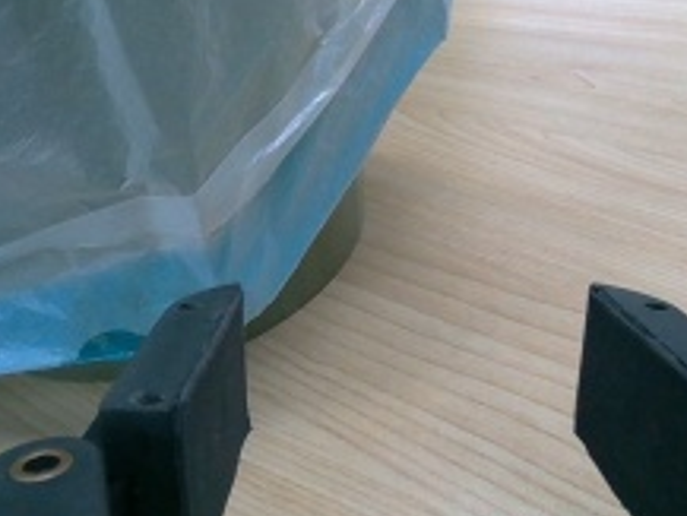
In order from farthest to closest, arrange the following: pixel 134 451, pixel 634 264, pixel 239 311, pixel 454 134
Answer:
pixel 454 134
pixel 634 264
pixel 239 311
pixel 134 451

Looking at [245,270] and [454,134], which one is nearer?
[245,270]

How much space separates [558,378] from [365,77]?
0.100m

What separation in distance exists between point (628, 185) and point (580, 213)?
0.026 metres

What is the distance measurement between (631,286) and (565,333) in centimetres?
3.1

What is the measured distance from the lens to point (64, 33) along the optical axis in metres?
0.141

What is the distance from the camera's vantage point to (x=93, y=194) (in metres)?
0.162

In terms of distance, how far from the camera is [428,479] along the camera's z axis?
0.175 m

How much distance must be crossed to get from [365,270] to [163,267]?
0.094 m

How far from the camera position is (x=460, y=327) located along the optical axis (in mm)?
217

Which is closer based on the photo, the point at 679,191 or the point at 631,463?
the point at 631,463

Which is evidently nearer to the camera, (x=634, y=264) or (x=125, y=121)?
(x=125, y=121)

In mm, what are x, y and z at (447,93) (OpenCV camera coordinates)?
(52, -82, 349)

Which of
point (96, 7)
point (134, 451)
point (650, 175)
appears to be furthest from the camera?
point (650, 175)

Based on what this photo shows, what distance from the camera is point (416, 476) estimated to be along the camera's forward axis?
17.6 centimetres

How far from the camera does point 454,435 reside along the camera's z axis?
0.605ft

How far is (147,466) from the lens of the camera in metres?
0.071

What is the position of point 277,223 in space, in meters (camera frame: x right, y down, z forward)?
(-0.017, -0.009, 0.177)

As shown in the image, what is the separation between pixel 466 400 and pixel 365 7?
0.357 ft

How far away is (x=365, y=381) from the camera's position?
0.671 ft

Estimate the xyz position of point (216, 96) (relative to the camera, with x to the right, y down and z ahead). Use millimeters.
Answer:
(-28, -36, 157)

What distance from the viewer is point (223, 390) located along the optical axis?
0.090 metres

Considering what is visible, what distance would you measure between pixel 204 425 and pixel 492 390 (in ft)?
0.426
